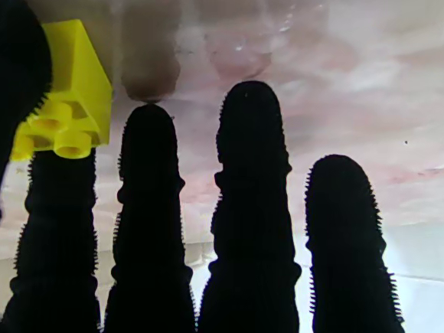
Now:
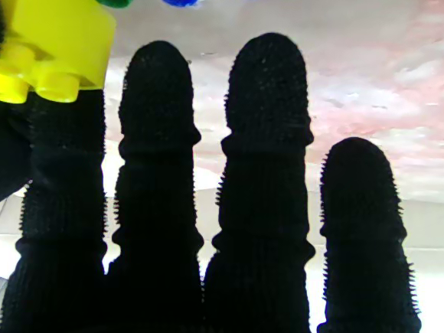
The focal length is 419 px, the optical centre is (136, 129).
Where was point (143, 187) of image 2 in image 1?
moved
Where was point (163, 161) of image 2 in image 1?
moved
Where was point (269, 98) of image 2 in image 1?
moved
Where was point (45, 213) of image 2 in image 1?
moved
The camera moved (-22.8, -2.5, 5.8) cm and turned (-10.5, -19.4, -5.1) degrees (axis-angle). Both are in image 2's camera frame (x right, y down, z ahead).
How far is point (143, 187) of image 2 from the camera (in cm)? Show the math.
In image 1: it moved, so can't triangulate
Estimated depth ≈ 11.9 cm
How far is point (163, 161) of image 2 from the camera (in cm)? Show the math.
In image 1: it moved, so can't triangulate
Estimated depth ≈ 12.1 cm
